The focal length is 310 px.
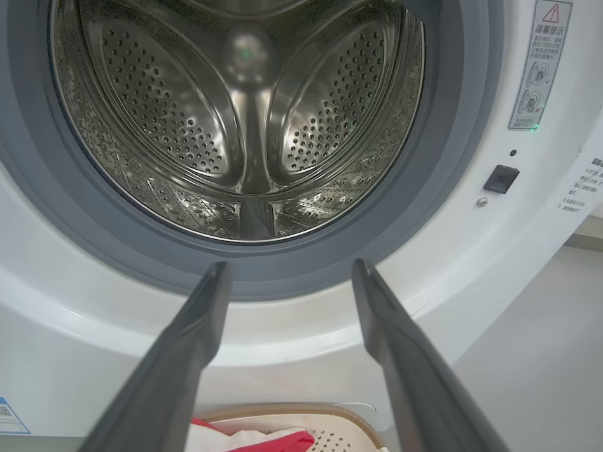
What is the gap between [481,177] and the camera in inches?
9.53

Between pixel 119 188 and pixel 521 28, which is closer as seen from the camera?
pixel 521 28

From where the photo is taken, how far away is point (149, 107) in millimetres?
448

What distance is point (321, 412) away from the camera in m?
0.382

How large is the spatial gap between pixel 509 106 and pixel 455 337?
247 millimetres

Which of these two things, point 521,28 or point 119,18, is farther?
point 119,18

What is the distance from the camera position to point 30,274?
9.19 inches

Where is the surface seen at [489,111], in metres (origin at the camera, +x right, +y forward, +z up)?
(0.128, 0.209, 0.078)

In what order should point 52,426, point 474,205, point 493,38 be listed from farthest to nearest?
1. point 52,426
2. point 474,205
3. point 493,38

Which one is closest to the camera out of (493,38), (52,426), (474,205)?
(493,38)

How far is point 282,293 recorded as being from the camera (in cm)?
29.1

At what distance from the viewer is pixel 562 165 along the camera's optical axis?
23.0 centimetres

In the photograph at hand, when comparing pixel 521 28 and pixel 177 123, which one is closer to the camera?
pixel 521 28

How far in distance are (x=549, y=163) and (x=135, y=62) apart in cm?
48.1

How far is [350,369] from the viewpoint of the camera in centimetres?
35.8

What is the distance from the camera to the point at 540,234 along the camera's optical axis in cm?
26.6

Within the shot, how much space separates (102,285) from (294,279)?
0.537 ft

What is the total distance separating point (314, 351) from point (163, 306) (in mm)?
158

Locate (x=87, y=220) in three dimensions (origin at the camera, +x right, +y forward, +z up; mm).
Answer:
(-156, 219, 4)

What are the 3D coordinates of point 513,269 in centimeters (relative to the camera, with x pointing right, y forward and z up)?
(19.5, 28.7, -4.0)

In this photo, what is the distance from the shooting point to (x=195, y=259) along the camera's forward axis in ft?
0.942

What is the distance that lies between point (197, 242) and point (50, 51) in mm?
188

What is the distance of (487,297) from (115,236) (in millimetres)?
341
